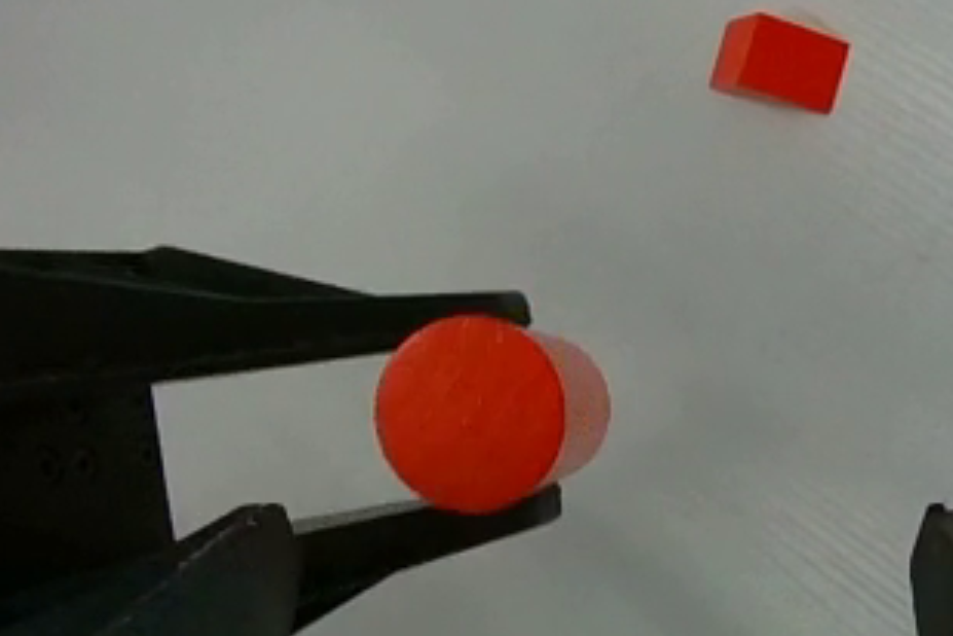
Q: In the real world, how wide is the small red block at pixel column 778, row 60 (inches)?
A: 1.0 inches
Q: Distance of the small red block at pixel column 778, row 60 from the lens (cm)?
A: 40.7 centimetres
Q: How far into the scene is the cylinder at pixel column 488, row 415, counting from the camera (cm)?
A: 15.2 centimetres
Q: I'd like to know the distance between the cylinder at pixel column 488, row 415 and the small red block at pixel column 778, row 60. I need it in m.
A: 0.287 metres
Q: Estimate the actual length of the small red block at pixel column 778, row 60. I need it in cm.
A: 4.3 centimetres
